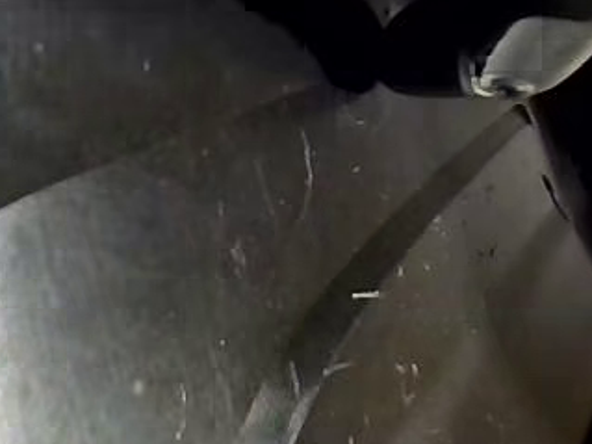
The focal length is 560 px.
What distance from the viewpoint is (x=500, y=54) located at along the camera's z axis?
67 millimetres

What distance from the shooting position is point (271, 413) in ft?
0.25

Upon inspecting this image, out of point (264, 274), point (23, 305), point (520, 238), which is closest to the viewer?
point (23, 305)

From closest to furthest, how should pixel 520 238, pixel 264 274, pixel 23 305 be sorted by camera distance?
pixel 23 305 → pixel 264 274 → pixel 520 238

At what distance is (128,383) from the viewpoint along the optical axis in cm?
6.2

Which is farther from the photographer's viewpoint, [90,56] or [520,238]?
[520,238]

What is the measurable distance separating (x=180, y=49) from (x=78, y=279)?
3.3 cm

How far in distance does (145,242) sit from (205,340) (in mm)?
14

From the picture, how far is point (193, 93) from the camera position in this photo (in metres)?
0.07

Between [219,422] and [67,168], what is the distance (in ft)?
0.12

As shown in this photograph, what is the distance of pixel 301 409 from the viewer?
0.08 metres

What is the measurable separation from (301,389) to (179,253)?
0.085 ft

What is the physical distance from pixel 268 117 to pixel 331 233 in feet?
0.07

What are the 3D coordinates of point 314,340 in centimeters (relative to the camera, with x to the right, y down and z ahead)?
(0.2, 1.7, 8.5)

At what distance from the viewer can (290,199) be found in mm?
86

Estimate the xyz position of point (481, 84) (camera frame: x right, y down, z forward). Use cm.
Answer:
(2.2, -1.7, 7.3)

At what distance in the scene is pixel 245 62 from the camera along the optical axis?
0.08 metres

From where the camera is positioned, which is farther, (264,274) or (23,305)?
(264,274)

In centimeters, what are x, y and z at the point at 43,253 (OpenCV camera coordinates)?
(-2.8, 0.4, 5.9)

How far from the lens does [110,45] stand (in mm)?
66

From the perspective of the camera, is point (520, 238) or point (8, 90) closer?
point (8, 90)

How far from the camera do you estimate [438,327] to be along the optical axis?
0.11 meters
